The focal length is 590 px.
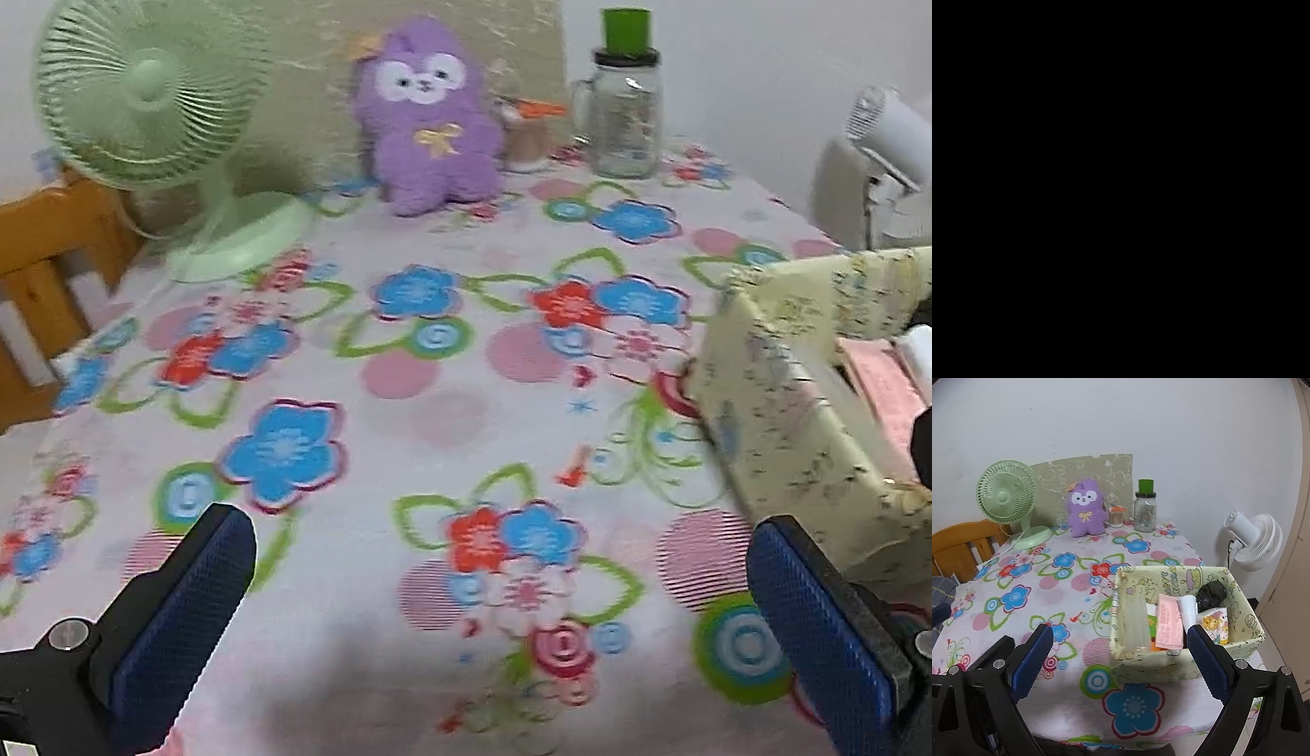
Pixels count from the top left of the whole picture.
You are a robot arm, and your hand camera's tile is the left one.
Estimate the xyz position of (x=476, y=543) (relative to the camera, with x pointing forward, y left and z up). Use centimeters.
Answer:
(29.2, -0.5, -8.4)

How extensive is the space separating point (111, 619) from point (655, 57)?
0.642 metres

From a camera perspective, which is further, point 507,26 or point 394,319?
point 507,26

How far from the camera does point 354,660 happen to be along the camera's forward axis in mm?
248

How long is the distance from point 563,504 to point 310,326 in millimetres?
257

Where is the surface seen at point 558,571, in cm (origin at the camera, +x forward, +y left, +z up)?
(27.4, -4.4, -9.4)

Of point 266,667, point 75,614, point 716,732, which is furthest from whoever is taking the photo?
point 75,614

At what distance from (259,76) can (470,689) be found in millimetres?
470

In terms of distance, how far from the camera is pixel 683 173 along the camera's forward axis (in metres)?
0.617

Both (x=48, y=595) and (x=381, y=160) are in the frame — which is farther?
(x=381, y=160)

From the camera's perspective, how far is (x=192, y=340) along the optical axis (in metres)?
0.466

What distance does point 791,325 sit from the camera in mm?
287

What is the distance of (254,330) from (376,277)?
11.4 centimetres

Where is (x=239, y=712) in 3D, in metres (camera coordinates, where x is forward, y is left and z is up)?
(0.229, 0.106, -0.156)

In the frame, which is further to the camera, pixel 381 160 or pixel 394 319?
pixel 381 160

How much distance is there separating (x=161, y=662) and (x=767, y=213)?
606 millimetres

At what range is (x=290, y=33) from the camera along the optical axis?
57.2cm

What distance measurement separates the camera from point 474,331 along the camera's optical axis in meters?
0.427

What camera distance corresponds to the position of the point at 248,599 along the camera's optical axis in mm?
278

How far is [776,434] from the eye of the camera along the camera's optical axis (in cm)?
23.2

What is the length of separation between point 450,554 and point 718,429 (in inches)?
6.10

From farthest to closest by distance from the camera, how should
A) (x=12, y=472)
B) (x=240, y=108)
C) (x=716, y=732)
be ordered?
(x=12, y=472) > (x=240, y=108) > (x=716, y=732)

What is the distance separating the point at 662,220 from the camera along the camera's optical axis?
0.532m
